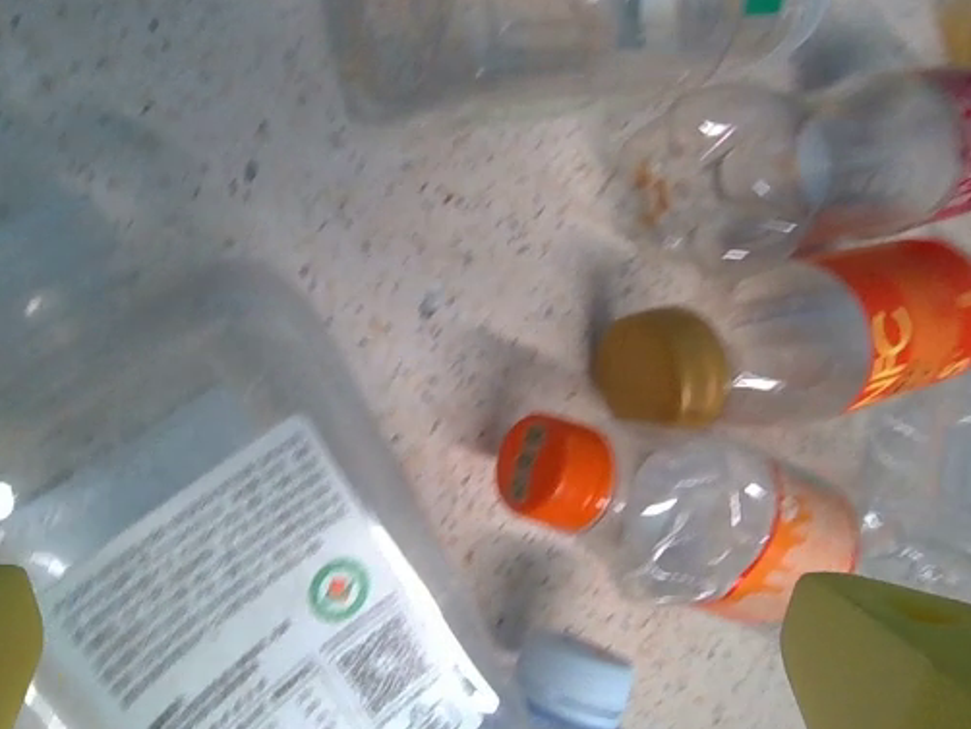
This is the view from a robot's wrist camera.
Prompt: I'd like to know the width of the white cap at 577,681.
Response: 2.1 centimetres.

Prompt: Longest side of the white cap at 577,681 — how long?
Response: 3.1 centimetres.

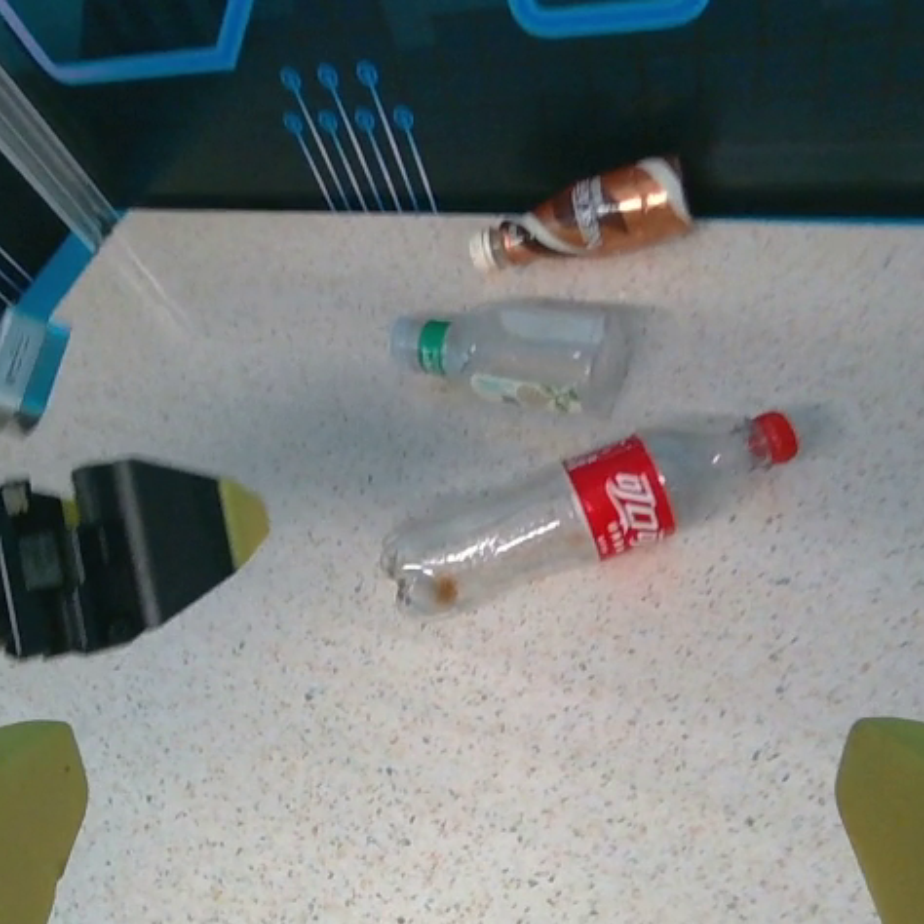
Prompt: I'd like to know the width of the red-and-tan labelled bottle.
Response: 4.9 centimetres.

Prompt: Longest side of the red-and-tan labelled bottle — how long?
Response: 16.2 centimetres.

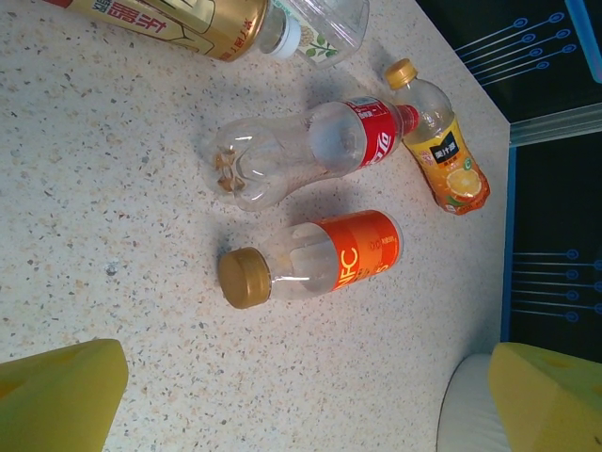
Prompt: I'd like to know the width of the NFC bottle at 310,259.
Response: 5.3 centimetres.

